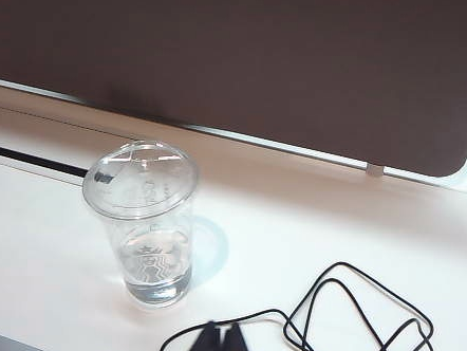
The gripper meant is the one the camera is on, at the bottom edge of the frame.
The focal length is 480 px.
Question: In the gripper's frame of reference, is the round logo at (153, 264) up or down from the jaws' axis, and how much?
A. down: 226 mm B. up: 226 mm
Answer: A. down: 226 mm

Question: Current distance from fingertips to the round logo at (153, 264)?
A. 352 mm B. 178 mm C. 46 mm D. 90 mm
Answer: A. 352 mm

